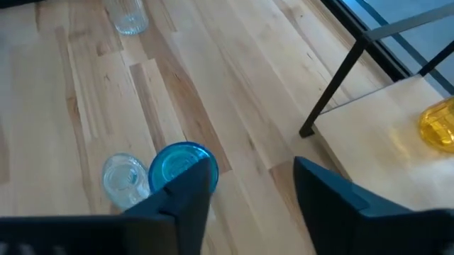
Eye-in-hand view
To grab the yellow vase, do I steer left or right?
Right.
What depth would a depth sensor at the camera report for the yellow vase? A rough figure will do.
Approx. 28 centimeters.
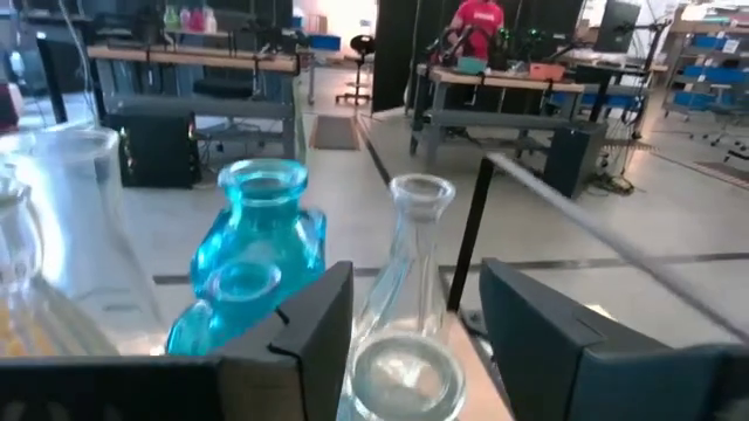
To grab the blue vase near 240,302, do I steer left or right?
Left.
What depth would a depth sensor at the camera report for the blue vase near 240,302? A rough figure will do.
Approx. 15 centimeters.
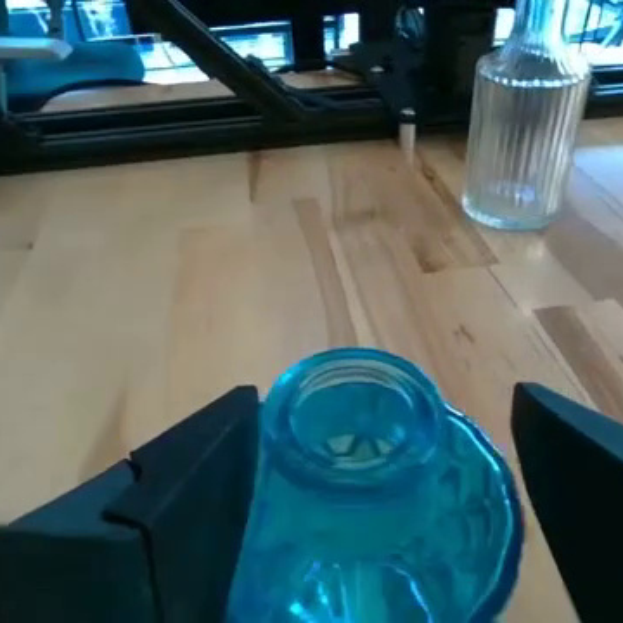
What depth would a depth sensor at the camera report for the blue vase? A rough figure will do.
Approx. 10 centimeters.
